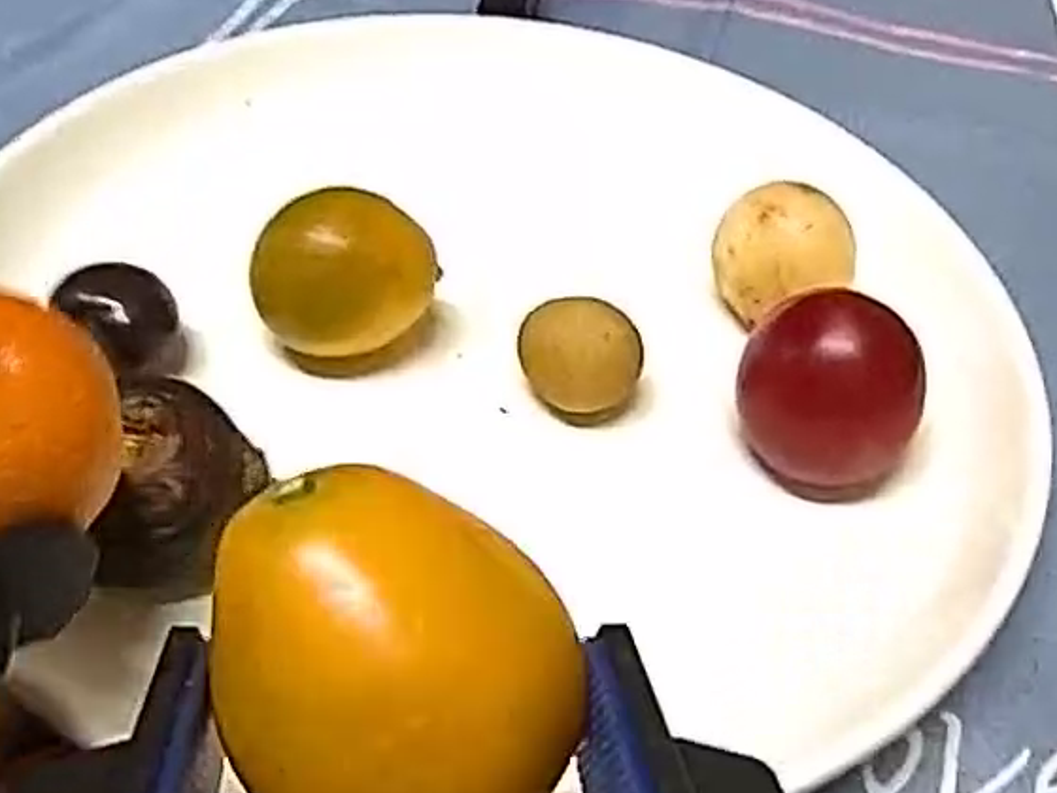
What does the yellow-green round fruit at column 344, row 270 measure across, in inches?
approx. 1.5 inches
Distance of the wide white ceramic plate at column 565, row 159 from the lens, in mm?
approx. 325 millimeters
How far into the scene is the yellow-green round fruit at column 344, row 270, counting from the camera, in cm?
approx. 25.0 centimeters
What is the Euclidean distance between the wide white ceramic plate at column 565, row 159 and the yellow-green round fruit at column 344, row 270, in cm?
approx. 10.2 centimeters
